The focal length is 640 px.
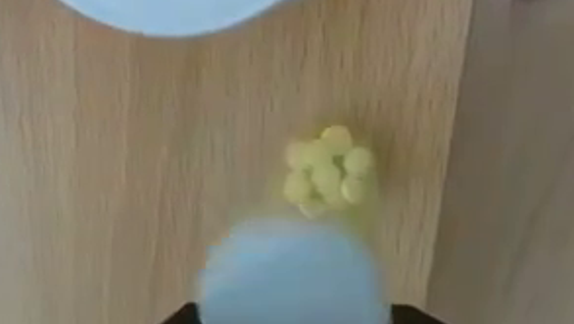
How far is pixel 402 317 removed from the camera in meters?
0.099

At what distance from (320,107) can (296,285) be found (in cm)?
5.4

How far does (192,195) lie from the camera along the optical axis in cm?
15.4

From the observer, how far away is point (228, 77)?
142mm

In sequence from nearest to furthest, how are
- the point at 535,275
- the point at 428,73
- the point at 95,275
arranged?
1. the point at 428,73
2. the point at 95,275
3. the point at 535,275

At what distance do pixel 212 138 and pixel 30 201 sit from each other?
0.053 meters

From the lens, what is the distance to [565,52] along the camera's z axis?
0.575 ft

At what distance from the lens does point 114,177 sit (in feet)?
0.508

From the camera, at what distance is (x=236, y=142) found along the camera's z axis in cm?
14.7

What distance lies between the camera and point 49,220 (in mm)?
162

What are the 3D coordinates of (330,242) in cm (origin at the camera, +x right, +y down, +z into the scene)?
(0.6, 1.3, 9.8)

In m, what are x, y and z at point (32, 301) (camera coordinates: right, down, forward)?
(-0.072, 0.039, 0.173)

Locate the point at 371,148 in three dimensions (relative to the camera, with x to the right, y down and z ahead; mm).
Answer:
(18, -3, 144)

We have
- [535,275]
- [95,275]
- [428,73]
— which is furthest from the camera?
[535,275]

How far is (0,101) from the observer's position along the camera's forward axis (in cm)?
15.1

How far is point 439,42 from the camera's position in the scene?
13.4 cm

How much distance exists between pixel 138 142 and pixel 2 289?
6.5 cm

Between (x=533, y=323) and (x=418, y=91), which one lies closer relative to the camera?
(x=418, y=91)

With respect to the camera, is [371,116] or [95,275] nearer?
[371,116]

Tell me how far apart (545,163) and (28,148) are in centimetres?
14.2

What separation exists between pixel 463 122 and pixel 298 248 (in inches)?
4.08

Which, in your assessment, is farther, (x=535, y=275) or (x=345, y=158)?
(x=535, y=275)

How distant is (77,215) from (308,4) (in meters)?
0.078
